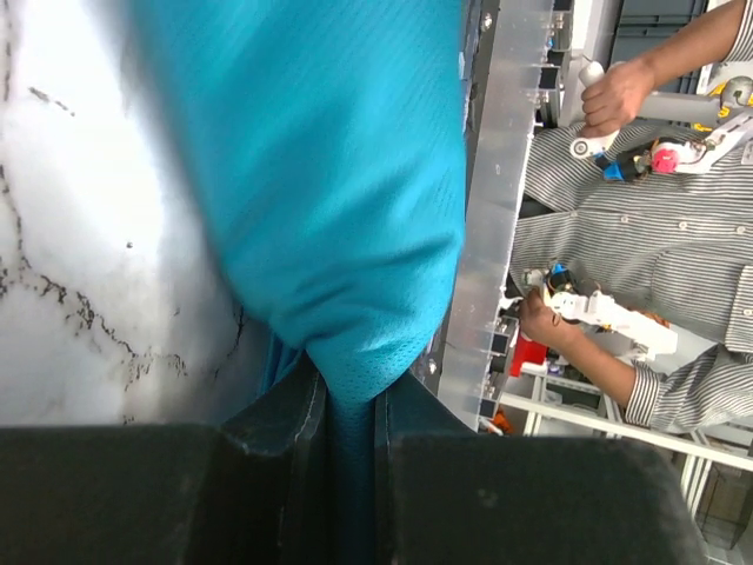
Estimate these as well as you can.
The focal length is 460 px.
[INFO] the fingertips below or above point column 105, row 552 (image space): above
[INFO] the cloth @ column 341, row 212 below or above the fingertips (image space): above
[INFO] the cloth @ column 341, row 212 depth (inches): 3.9
